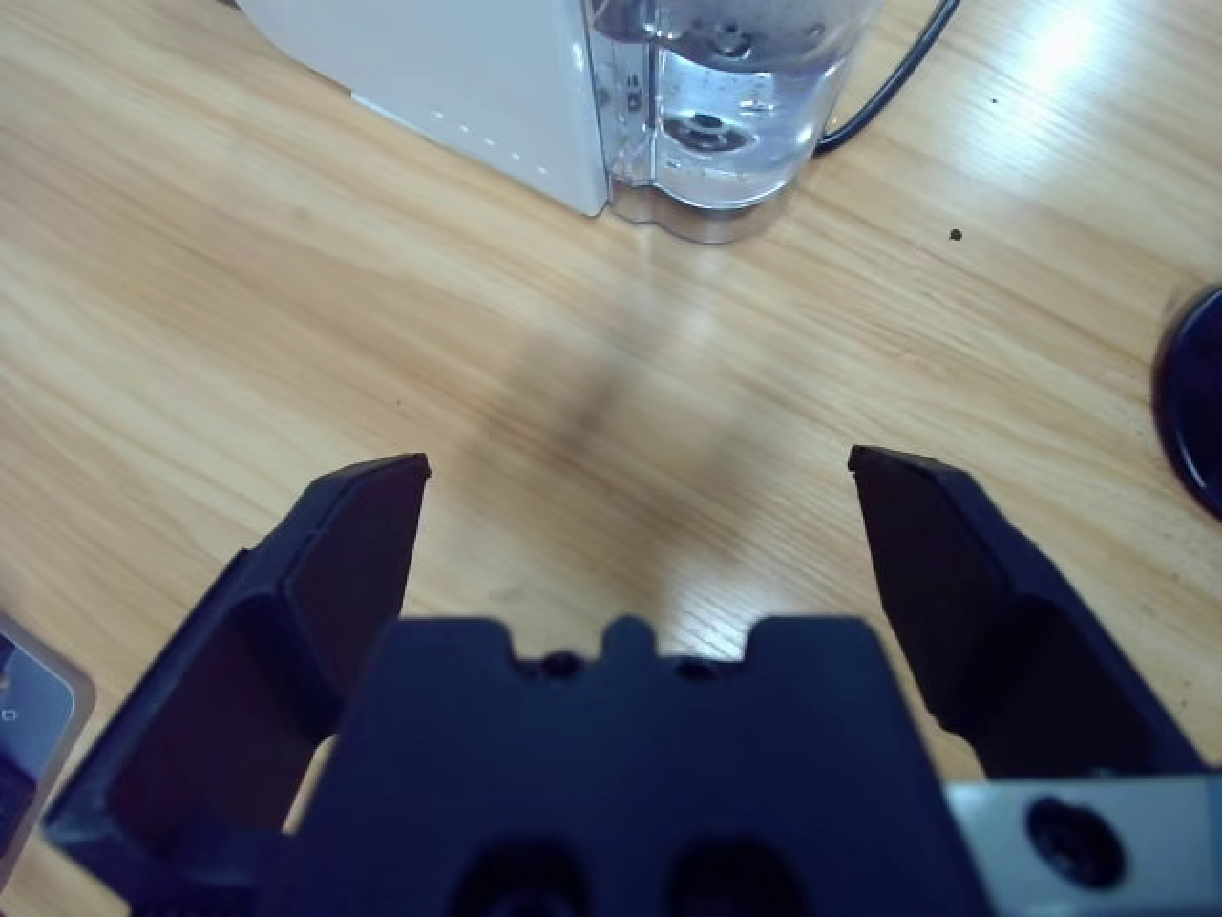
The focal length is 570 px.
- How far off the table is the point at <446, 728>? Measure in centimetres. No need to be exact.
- about 18cm
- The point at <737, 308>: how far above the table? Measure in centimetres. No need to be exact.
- about 0cm
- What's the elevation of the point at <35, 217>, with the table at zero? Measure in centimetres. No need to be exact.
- about 0cm
